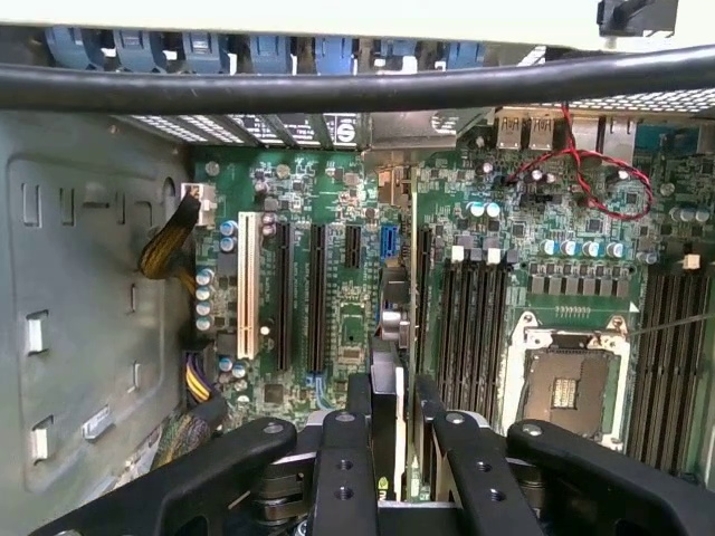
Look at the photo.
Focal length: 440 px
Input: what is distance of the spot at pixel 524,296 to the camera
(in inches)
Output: 10.5 in.
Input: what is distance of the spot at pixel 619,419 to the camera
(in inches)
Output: 10.8 in.
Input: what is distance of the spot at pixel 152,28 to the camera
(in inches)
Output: 4.2 in.
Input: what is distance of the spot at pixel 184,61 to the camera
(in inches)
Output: 5.7 in.
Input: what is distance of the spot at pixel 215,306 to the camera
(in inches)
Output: 10.5 in.
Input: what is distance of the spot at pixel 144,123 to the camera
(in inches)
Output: 7.6 in.
